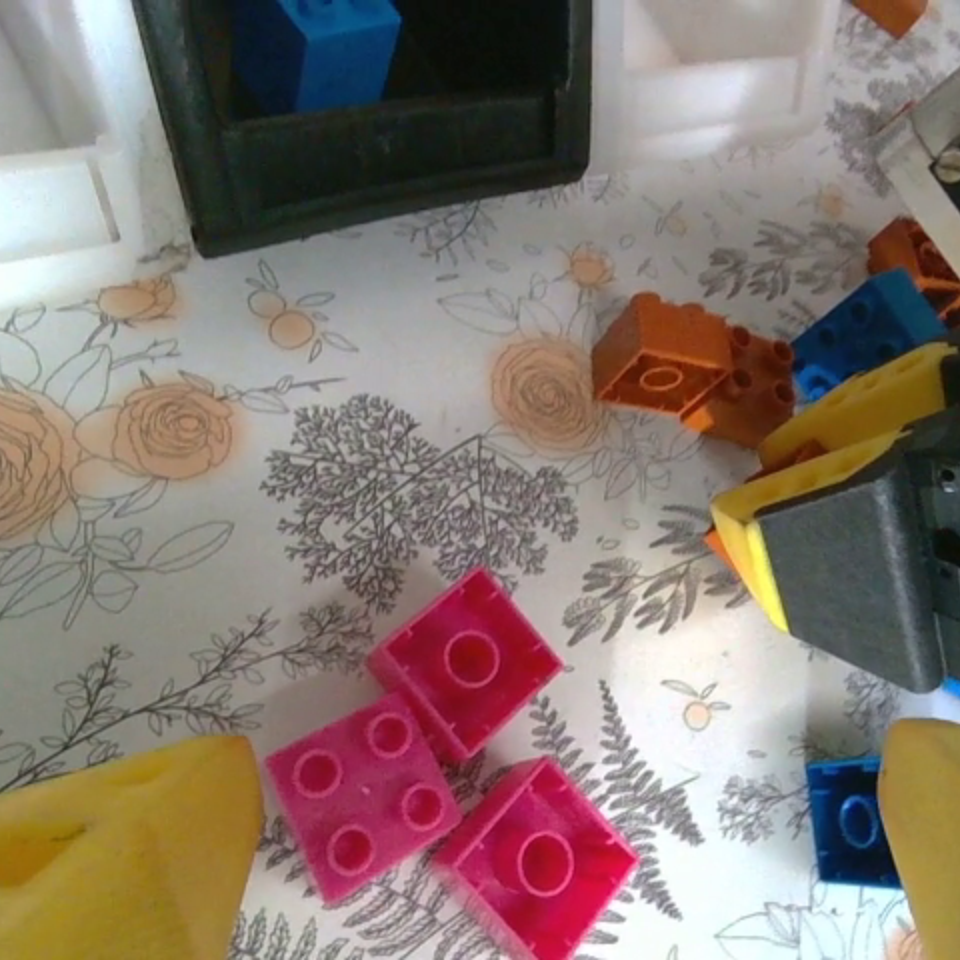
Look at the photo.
Q: Could the gripper sweep through the whole left half of the photo and hit the blue brick at <853, 851>?
A: No
Q: Relative to the blue lego at <305, 55>, is a leftward gripper move in the camera view a move toward or away from it?
A: Toward
Q: Would shifting the gripper slightly rightward, as seen by the camera, bring it nearer to the blue brick at <853, 851>?
A: Yes
Q: Suppose the image is a map with north at the top. Is the blue brick at <853, 851> north of the blue lego at <305, 55>?
A: No
